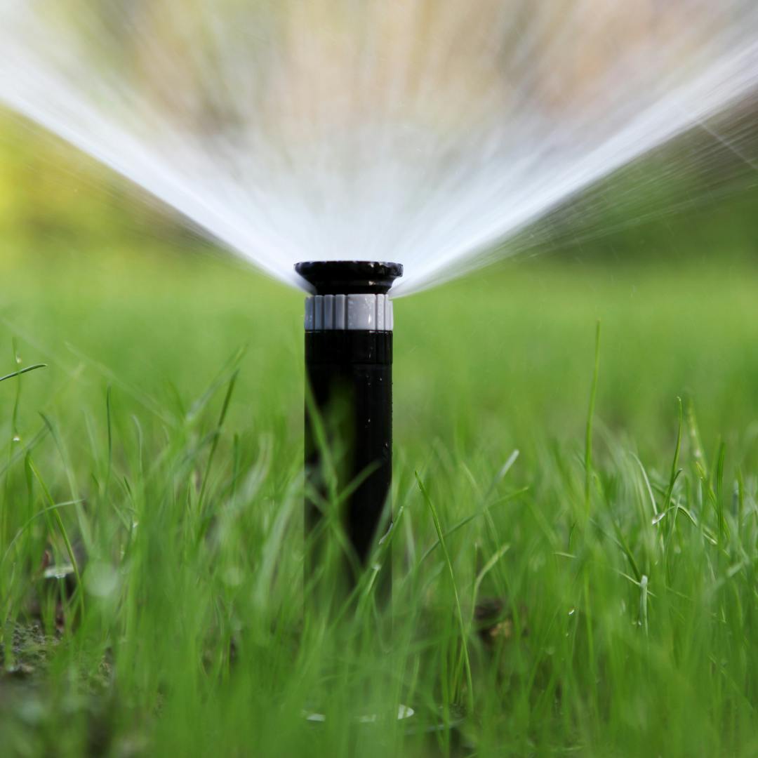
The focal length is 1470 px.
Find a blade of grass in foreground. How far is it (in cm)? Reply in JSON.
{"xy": [455, 594], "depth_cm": 31.9}
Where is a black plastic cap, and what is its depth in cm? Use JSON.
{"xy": [349, 276], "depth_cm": 32.8}
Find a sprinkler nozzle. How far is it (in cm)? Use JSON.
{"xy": [349, 390], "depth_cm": 33.2}
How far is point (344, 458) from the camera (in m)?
0.336
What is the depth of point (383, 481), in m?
0.339
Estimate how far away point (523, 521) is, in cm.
38.4
